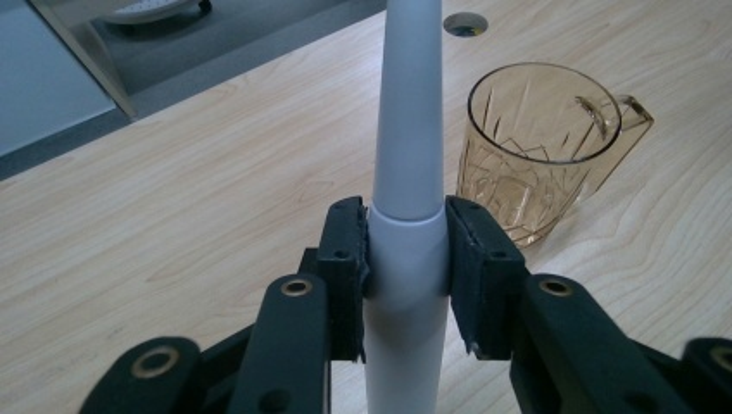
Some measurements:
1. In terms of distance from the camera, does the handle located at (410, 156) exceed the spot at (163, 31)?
No.
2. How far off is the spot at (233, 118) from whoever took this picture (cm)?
The depth is 36.5 cm.
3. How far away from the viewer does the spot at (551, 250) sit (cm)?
About 25.9 cm from the camera.
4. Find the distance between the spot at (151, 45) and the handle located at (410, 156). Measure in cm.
Just about 185.2 cm.
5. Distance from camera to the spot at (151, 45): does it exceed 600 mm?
Yes.
